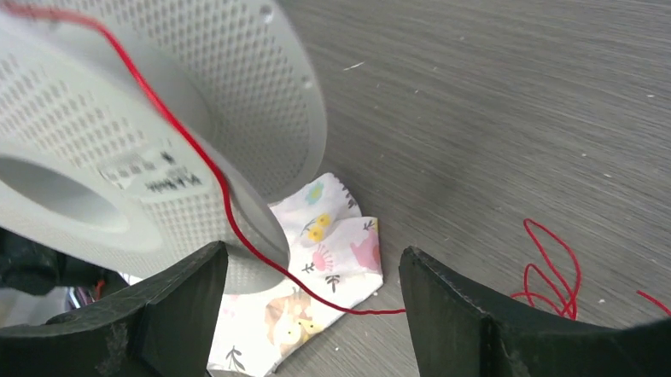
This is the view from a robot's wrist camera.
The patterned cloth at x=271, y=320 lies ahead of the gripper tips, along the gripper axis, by 6.5 centimetres.
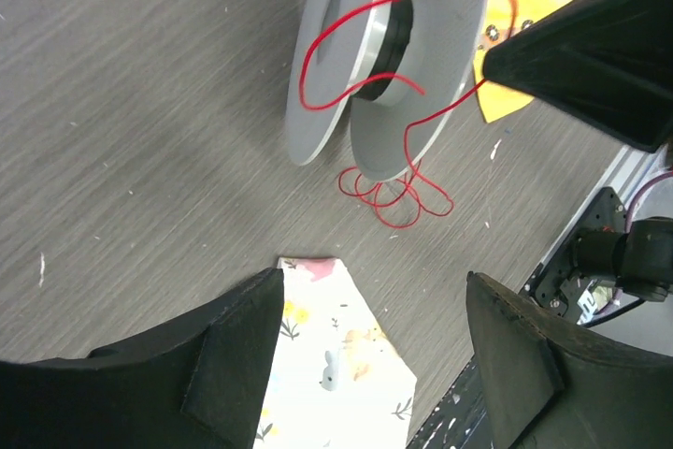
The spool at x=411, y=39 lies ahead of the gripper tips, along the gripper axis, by 18.9 centimetres.
